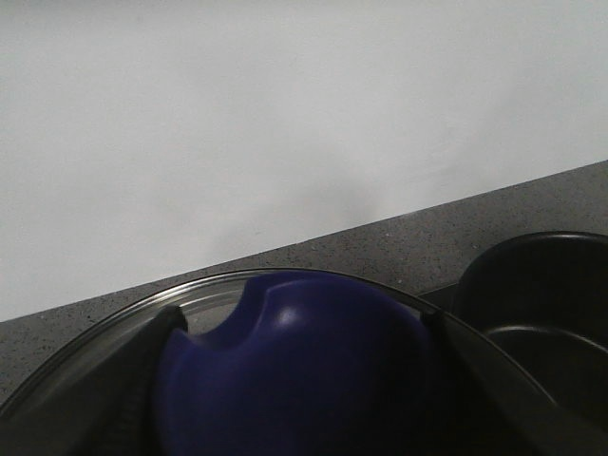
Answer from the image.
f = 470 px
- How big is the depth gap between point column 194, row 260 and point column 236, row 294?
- 24.3 cm
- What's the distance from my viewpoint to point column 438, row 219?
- 50.2 cm
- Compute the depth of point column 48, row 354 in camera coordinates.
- 36.4 cm
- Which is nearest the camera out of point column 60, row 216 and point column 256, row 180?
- point column 60, row 216
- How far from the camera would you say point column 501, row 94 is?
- 44.7 cm
